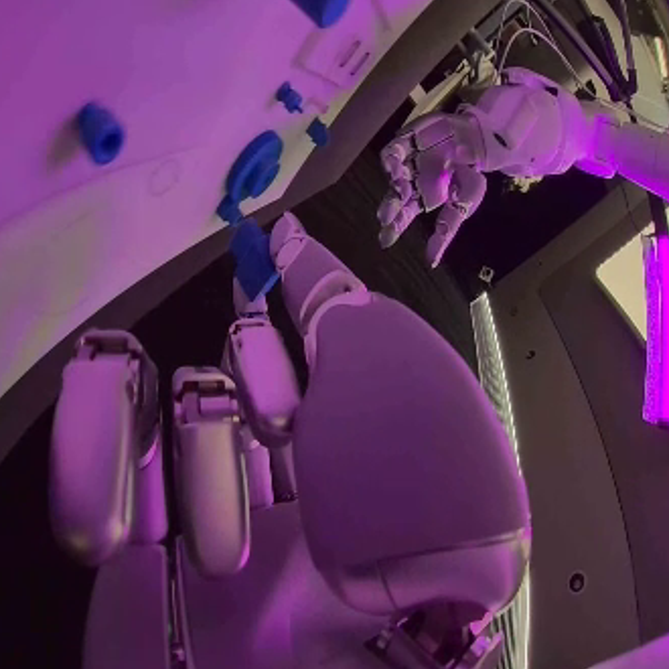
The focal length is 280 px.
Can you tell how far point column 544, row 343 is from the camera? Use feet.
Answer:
6.0
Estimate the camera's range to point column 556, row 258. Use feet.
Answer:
7.2
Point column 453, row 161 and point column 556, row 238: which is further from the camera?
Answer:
point column 556, row 238
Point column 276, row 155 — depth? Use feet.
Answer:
0.7
